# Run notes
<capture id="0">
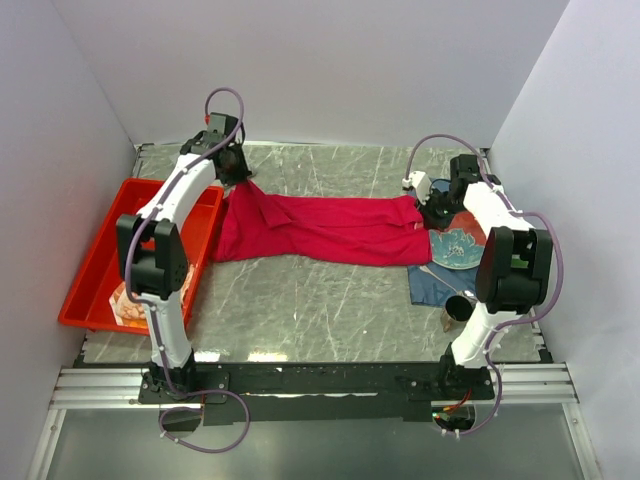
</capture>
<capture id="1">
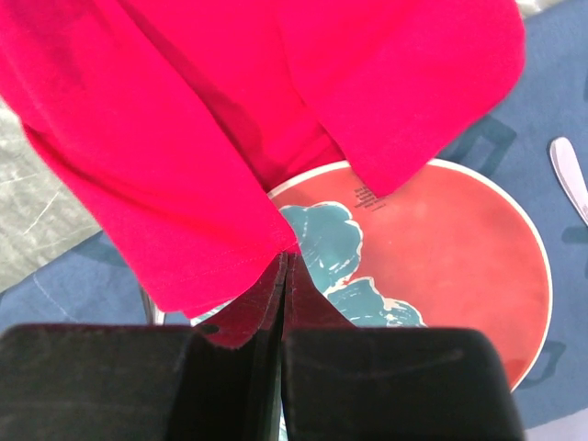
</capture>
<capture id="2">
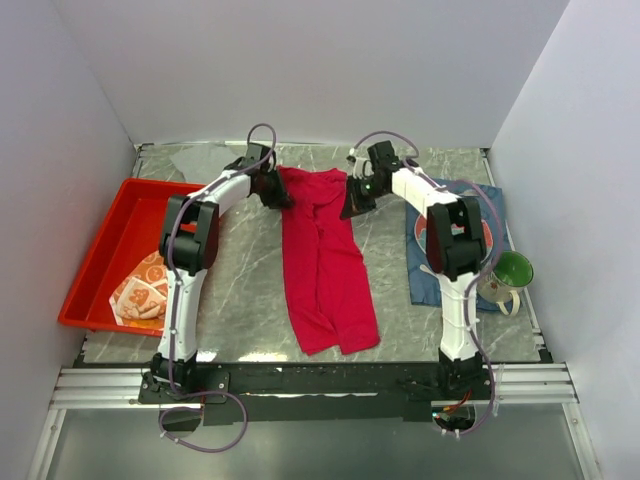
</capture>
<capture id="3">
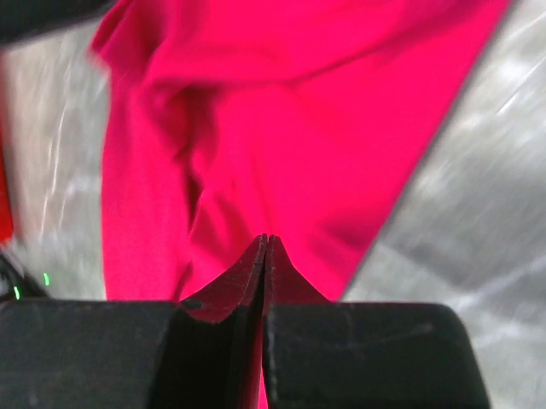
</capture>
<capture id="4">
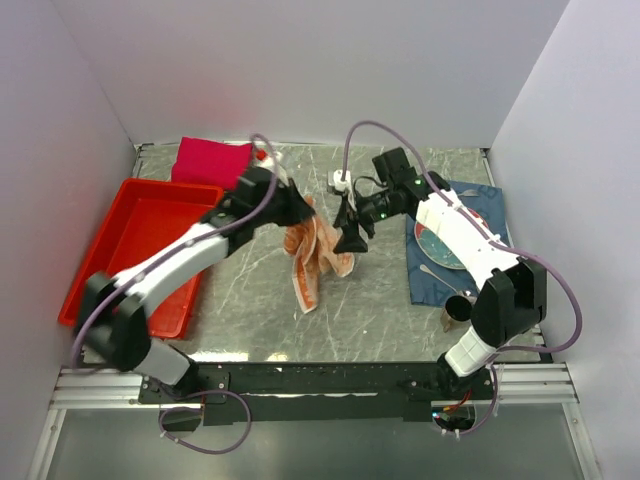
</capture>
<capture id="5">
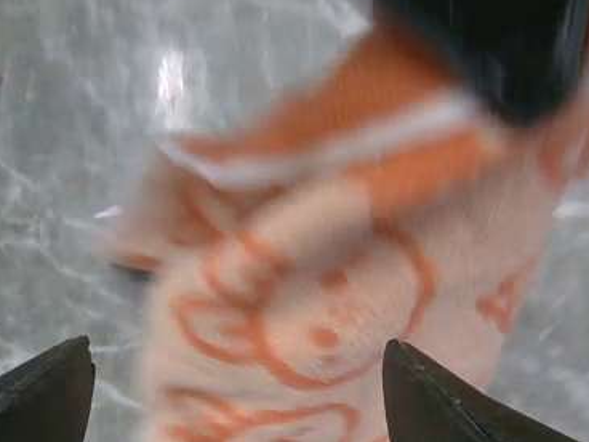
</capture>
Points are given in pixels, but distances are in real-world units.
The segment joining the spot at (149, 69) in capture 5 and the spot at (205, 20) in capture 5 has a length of 5 cm.
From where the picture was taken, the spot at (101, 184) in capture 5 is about 38 cm away.
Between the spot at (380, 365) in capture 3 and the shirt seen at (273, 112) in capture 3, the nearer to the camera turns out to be the spot at (380, 365) in capture 3.
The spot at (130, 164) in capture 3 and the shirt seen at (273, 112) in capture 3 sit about 13 cm from each other.
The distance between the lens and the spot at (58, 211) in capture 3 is 36 cm.
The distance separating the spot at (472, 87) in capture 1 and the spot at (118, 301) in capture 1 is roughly 23 cm.
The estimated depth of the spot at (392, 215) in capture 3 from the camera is 15 cm.
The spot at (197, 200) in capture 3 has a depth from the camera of 21 cm.
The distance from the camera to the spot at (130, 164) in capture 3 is 24 cm.
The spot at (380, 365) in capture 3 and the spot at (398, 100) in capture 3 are 12 cm apart.
